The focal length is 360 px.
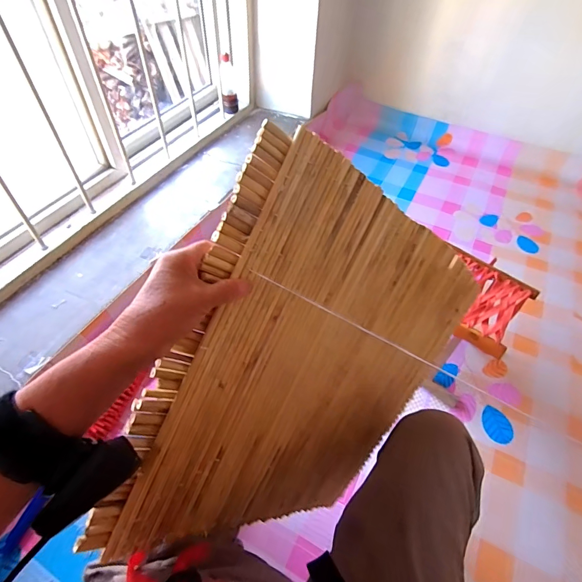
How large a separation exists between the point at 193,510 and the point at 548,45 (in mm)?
1772

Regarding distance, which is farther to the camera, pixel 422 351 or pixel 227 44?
pixel 227 44

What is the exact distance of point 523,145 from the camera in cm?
148.0

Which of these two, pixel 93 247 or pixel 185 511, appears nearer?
pixel 185 511

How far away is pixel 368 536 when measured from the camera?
0.408m

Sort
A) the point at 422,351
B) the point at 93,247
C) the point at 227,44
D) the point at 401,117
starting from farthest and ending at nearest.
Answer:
the point at 401,117
the point at 227,44
the point at 93,247
the point at 422,351

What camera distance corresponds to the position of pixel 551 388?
0.908 m

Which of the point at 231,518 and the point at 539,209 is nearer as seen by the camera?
the point at 231,518

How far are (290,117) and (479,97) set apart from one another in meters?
0.763

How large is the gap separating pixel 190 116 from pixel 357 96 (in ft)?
2.629

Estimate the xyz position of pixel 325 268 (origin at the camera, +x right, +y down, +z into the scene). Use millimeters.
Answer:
(38, -25, 402)

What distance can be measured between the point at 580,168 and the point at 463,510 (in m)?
1.620

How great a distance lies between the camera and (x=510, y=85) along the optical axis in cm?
140.1

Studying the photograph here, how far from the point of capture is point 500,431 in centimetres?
85.7

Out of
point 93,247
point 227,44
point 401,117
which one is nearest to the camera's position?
point 93,247

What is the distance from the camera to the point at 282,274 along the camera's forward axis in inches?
14.60

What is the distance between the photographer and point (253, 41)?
1.280m

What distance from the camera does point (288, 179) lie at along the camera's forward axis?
342 millimetres

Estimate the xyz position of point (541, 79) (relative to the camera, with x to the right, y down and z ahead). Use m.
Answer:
(0.948, -0.799, 1.367)

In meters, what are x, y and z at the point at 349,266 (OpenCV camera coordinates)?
(0.068, -0.028, 0.423)

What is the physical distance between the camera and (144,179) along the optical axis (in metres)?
1.140

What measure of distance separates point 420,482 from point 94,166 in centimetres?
112.6

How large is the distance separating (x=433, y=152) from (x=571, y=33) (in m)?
0.556
